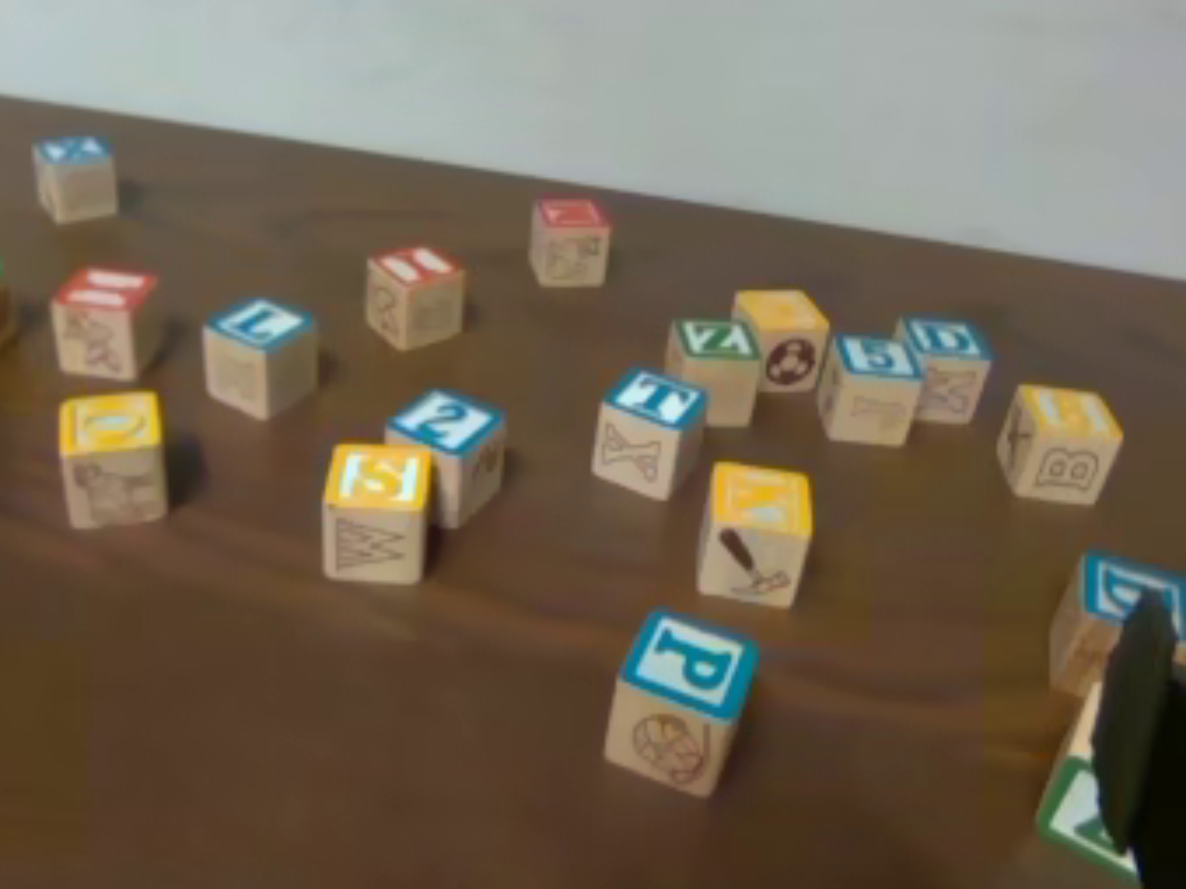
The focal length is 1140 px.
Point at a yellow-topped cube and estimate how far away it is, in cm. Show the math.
Pixel: (110, 425)
Opposite edges: (109, 397), (116, 523)
Size in the image = sqrt((116 - 109)^2 + (523 - 397)^2) = 126 px
Real size: about 4.0 cm
Distance from the camera = focal length * real size / size in the image = 1140 * 4.0 / 126 = 36.2 cm
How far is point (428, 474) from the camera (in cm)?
34.9
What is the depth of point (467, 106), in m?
0.62
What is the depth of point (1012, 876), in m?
0.28
